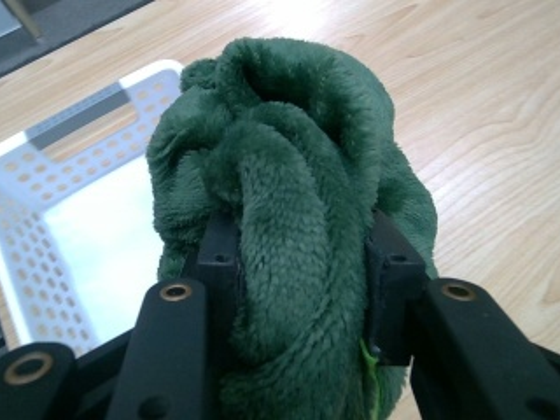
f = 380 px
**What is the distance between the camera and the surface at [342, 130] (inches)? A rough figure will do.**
3

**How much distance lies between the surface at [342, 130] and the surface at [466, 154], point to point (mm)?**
288

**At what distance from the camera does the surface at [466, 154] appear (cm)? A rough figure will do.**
33

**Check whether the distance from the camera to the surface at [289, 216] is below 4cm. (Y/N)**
N.

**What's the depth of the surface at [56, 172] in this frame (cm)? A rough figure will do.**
30

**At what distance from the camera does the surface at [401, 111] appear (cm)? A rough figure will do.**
35

